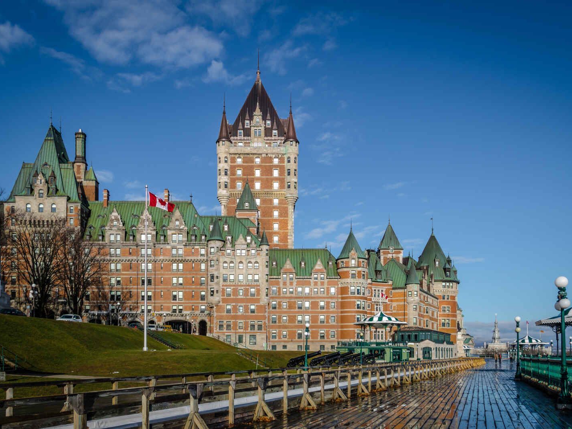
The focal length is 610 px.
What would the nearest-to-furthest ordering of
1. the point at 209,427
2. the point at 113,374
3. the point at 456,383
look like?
1. the point at 209,427
2. the point at 456,383
3. the point at 113,374

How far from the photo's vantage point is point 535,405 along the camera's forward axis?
25002mm

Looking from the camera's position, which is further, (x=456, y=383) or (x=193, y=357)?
(x=193, y=357)

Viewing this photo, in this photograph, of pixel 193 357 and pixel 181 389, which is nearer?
pixel 181 389

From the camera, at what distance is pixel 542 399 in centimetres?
2825

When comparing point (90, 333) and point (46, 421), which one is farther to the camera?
point (90, 333)

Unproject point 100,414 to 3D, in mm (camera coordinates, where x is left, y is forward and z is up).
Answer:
(3954, 13176, -4275)

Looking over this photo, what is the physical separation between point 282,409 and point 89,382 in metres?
8.41

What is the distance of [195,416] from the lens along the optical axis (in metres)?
15.4

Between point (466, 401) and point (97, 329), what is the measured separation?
160 feet

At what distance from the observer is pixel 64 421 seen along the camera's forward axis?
41.8ft

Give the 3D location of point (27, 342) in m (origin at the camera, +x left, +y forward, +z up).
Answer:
(20.91, 50.06, -10.38)

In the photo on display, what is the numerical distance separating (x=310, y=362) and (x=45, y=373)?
2256cm

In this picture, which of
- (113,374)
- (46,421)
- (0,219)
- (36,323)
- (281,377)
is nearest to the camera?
(46,421)

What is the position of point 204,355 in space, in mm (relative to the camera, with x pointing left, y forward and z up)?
(8014, 60767, -13943)

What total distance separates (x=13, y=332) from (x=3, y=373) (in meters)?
17.1

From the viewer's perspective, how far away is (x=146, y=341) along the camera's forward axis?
62.6m

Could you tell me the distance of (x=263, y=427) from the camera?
56.4 feet

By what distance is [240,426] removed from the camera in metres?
17.5

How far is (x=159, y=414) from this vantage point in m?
15.1

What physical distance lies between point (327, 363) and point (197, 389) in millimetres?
39223

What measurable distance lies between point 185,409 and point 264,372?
30.4 metres

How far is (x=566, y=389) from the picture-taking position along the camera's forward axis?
78.1ft
